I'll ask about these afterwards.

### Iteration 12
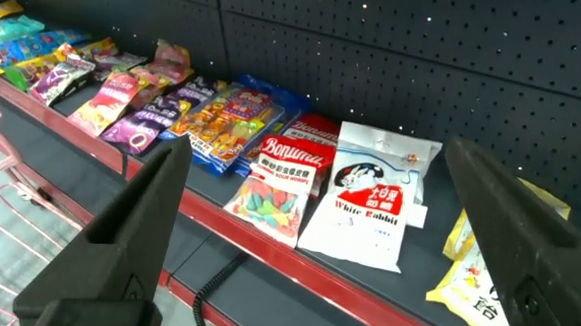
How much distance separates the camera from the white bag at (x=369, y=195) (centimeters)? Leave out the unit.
48.4
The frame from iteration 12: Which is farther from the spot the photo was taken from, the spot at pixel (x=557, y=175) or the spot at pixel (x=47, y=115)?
spot at pixel (x=47, y=115)
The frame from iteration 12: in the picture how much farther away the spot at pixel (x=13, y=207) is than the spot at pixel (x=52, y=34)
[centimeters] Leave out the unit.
18.6

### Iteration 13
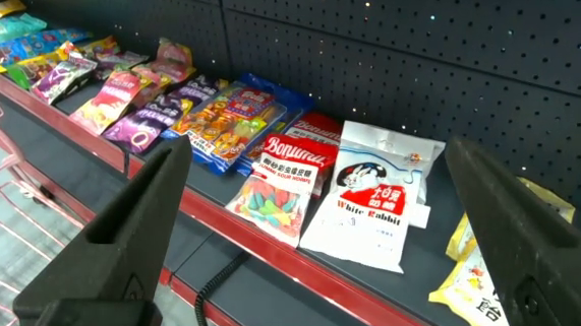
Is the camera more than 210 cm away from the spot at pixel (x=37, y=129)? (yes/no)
no
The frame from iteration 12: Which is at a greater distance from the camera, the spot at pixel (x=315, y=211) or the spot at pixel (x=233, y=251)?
spot at pixel (x=233, y=251)
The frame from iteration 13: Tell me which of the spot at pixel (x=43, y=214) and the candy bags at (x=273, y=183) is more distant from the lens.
spot at pixel (x=43, y=214)

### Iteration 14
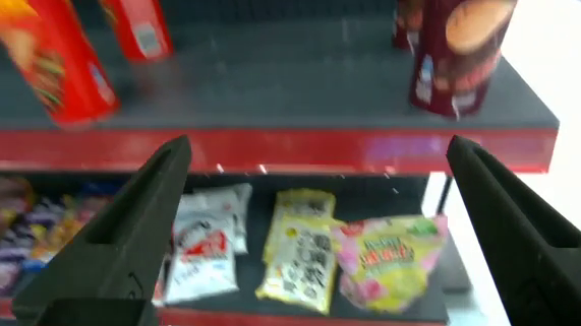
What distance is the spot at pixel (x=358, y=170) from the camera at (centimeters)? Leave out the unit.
30.4

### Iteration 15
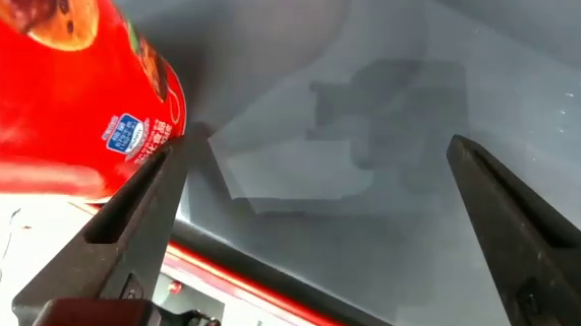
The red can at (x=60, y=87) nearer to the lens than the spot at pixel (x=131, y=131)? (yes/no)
yes
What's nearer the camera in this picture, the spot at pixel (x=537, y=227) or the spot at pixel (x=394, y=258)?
spot at pixel (x=537, y=227)
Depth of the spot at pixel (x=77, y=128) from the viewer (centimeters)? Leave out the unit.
8.3
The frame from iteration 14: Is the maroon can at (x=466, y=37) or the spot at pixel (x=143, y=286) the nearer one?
spot at pixel (x=143, y=286)
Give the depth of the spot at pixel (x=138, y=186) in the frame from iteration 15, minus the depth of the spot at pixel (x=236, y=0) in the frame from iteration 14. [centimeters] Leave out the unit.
-43.5
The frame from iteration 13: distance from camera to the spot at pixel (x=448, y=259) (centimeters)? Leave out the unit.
45.2
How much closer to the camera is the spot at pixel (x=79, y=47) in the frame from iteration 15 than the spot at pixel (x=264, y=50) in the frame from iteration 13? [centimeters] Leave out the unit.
59.2
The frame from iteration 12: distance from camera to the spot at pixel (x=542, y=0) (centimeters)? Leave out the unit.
39.0
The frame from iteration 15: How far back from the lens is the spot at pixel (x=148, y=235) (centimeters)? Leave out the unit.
8.8
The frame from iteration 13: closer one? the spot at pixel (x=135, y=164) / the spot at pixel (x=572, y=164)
spot at pixel (x=572, y=164)
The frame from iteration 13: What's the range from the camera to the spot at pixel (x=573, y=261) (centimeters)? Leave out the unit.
7.3
